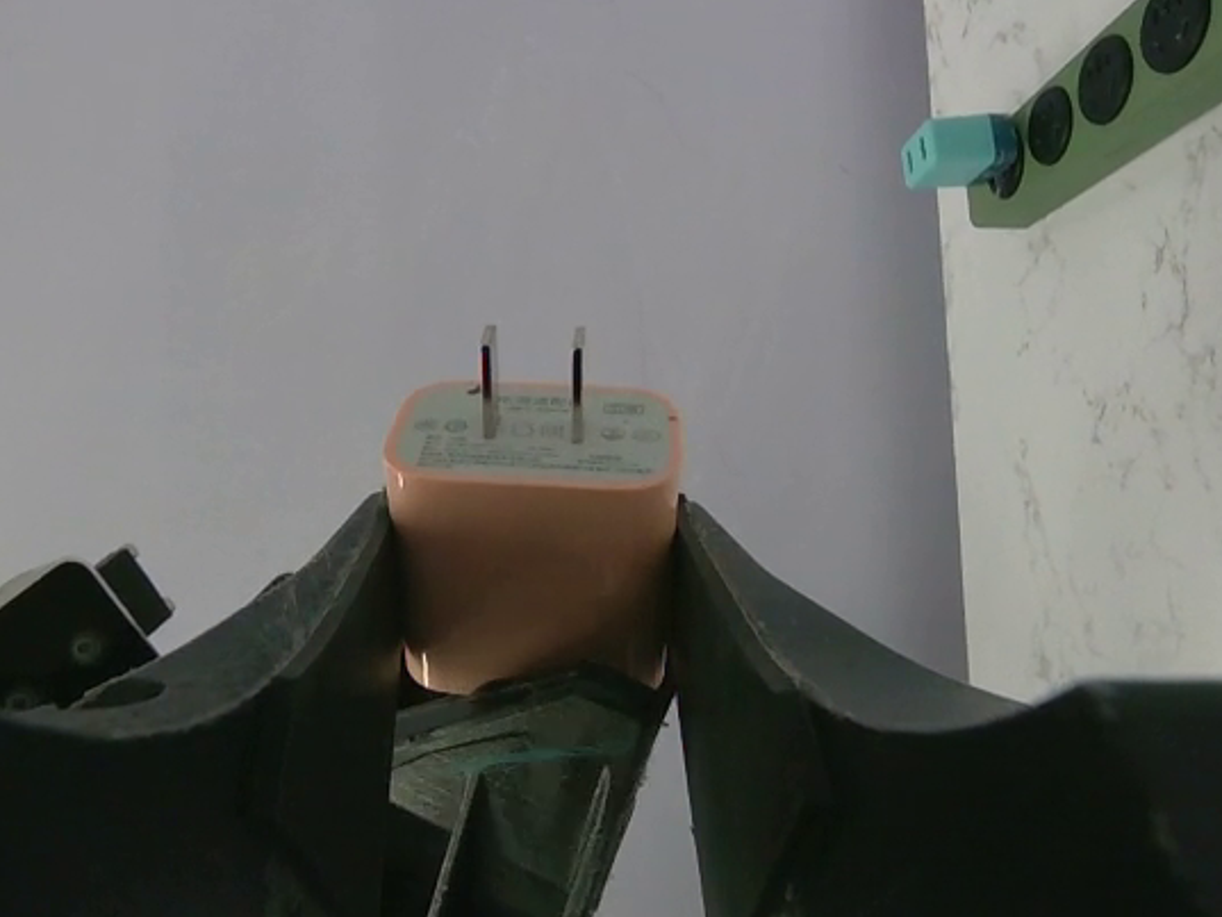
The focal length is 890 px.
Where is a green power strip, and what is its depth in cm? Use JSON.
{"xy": [1204, 35], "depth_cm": 32.2}
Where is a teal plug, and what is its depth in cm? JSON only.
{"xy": [956, 151], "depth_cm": 45.3}
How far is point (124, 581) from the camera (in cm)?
22.6
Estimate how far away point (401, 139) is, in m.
0.674
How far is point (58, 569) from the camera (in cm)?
21.3
